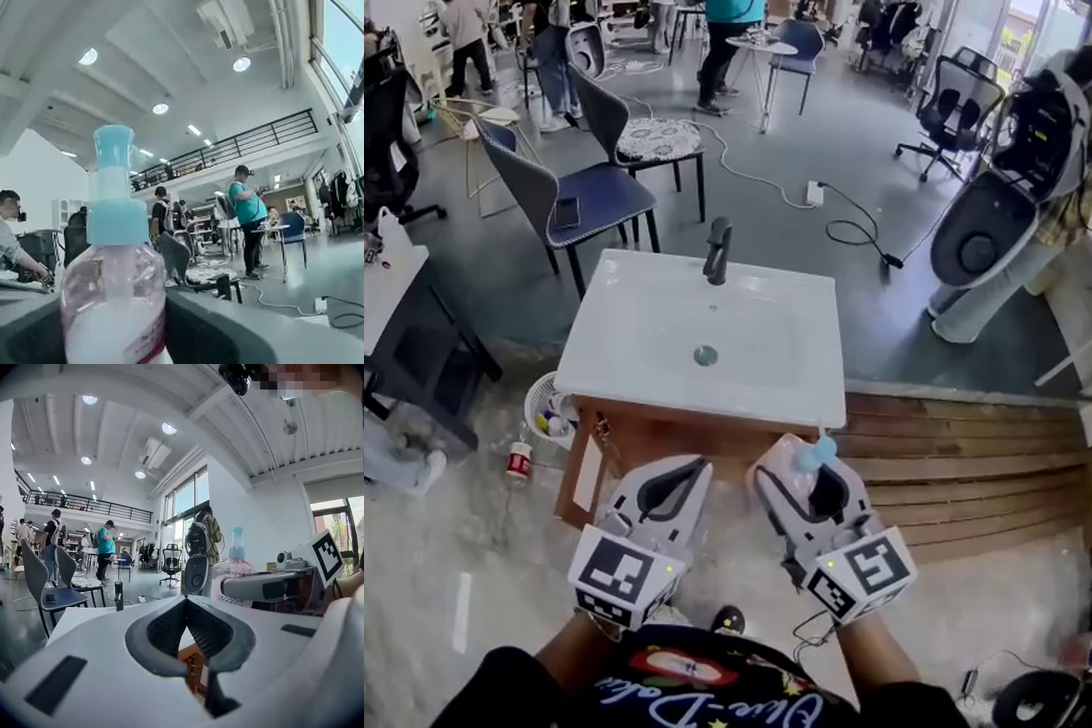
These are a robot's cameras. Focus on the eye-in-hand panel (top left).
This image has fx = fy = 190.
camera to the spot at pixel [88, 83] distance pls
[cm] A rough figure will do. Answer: about 479 cm
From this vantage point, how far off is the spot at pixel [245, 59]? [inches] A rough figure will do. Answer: about 185 in
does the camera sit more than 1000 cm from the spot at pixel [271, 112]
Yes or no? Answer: no
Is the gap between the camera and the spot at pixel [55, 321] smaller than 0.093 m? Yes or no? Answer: yes
